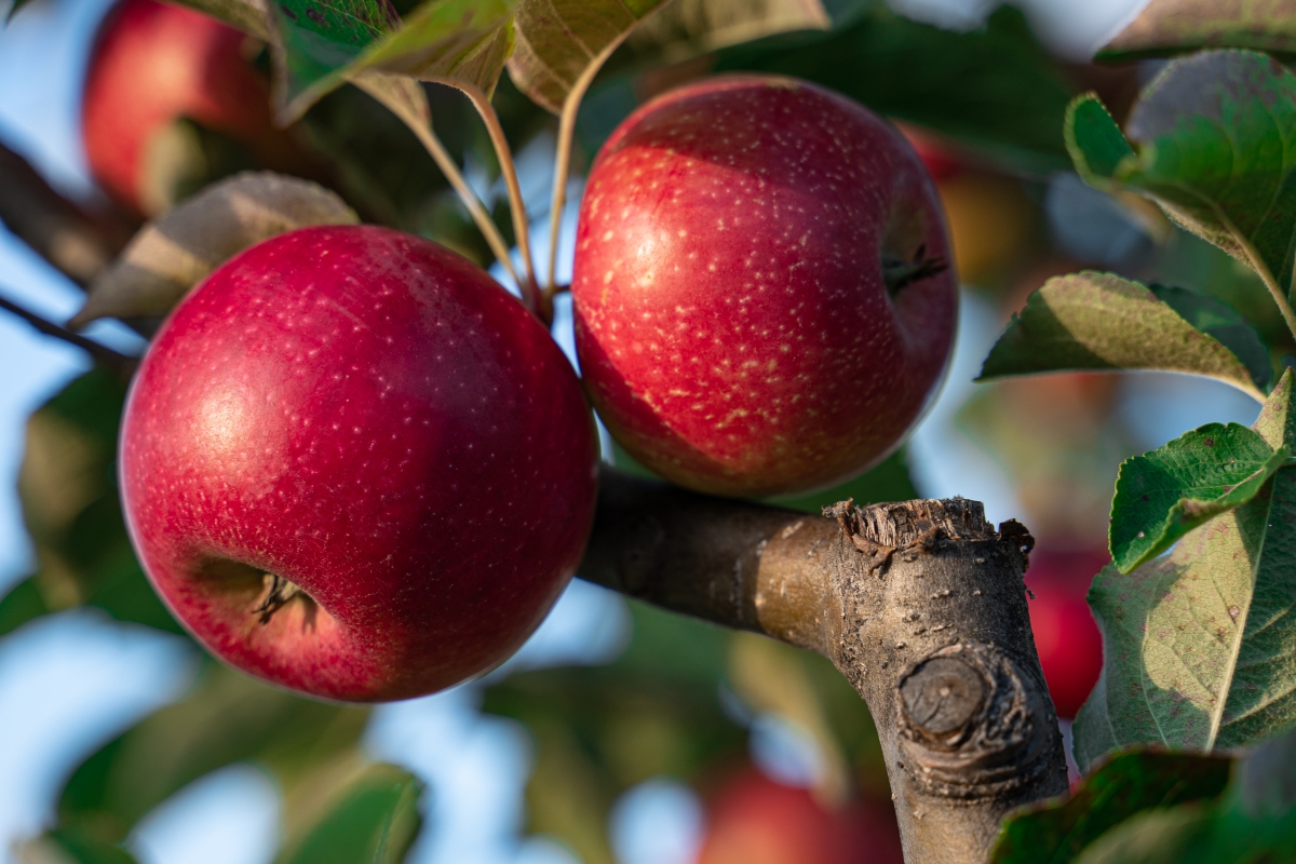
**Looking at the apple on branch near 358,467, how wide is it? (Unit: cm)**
That'd be about 7.4 cm.

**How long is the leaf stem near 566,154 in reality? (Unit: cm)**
It's 5.0 cm long.

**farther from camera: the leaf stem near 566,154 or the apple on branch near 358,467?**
The leaf stem is further.

